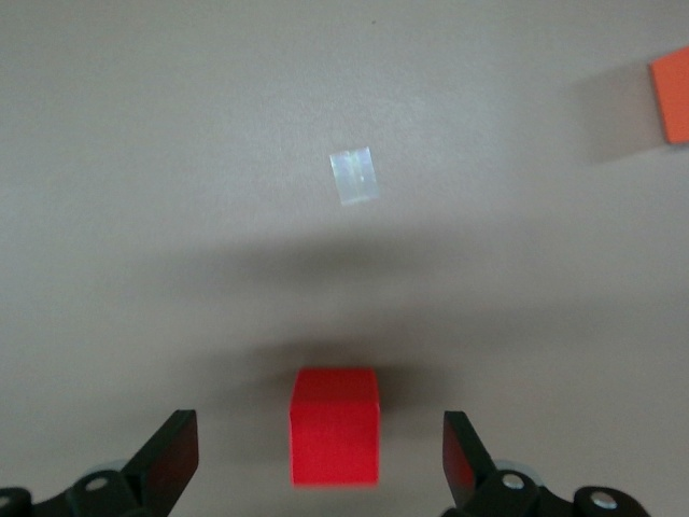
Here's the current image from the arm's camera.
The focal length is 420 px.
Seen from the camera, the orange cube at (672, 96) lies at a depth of 23.5 cm.
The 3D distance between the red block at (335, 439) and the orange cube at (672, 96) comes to 26.9 cm.
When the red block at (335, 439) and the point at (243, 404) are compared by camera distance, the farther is the point at (243, 404).
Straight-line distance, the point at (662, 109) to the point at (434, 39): 14.2 cm.
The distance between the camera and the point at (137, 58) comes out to 23.7 cm.
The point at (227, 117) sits 24.3 cm from the camera.
